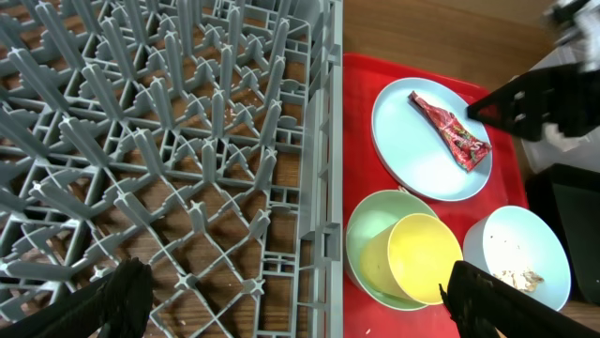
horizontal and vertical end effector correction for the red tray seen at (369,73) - 10.2 centimetres to the right, then 0.2 centimetres up
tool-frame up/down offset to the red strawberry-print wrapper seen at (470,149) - 8.8 centimetres down
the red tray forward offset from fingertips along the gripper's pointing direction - 39.5 centimetres
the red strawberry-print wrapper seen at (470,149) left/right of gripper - Right
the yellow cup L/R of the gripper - Right
